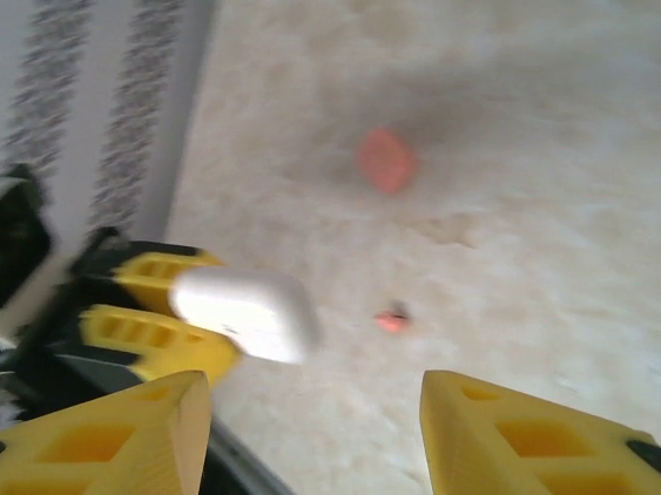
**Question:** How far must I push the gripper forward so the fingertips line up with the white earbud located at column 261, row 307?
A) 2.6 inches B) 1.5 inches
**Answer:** A

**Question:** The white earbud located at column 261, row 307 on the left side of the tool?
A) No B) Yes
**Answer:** B

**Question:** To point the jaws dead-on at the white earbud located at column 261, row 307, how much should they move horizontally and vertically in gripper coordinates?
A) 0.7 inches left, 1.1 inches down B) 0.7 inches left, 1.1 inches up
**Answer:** A

